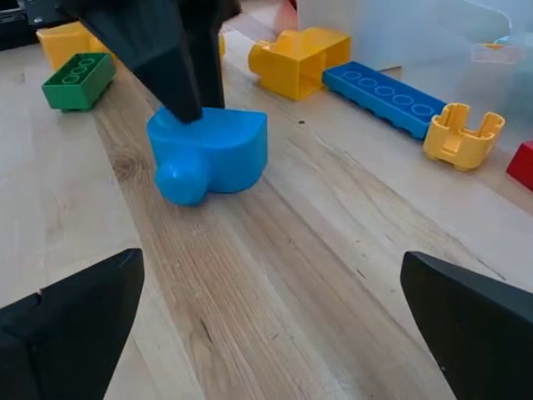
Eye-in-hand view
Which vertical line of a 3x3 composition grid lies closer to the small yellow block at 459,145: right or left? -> Right
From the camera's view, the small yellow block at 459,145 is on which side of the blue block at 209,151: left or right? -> Right
